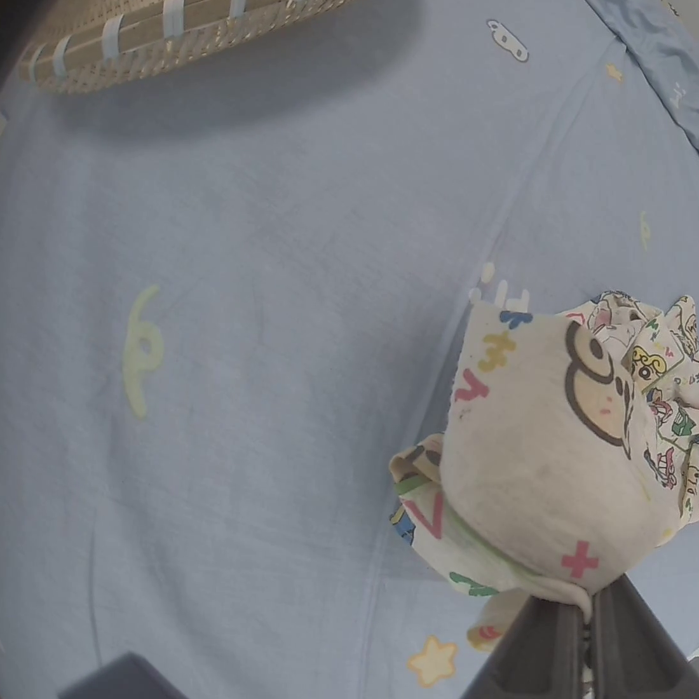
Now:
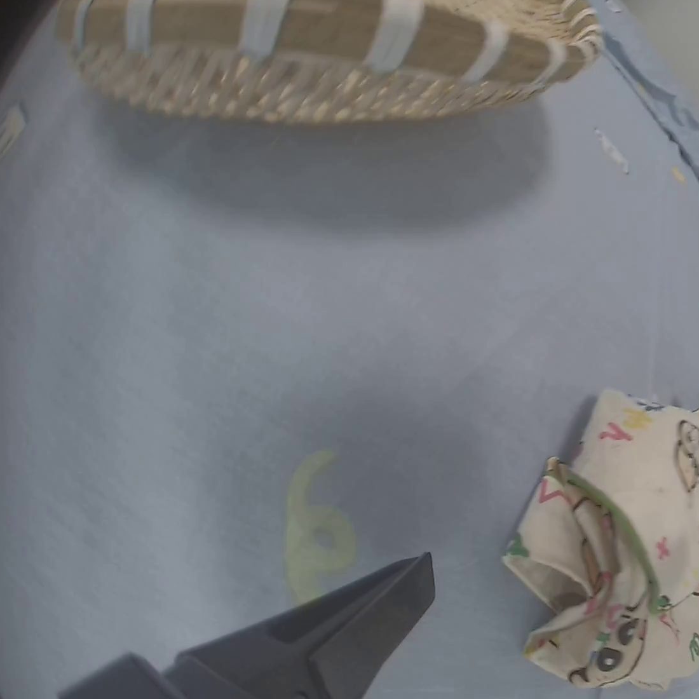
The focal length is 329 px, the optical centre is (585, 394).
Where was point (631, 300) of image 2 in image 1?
[479, 173]
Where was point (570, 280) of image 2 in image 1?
[394, 151]
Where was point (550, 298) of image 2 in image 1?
[363, 166]
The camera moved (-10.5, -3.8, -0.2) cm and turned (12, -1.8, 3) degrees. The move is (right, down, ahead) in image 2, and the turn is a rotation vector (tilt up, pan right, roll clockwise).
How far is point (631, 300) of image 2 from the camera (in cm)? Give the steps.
Same point in image 1: (479, 173)
Lens distortion: too large to triangulate
Depth ≈ 22.4 cm
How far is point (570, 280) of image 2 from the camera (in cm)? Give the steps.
Same point in image 1: (394, 151)
Lens distortion: too large to triangulate
Depth ≈ 17.9 cm
